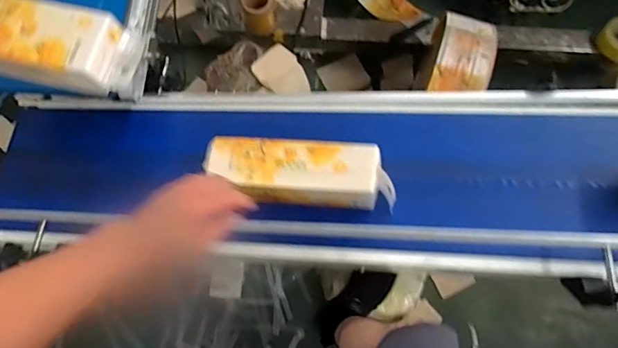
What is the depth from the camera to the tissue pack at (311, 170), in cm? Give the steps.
Opposite edges: (203, 164), (391, 180)
True span parallel to the image plane ≈ 36.5 cm
Apparent span = √((391 − 203)² + (180 − 164)²) = 189 px
Focal length ≈ 440 px
Depth = focal length × true span ÷ apparent span = 440 × 36.5 ÷ 189 = 85.0 cm
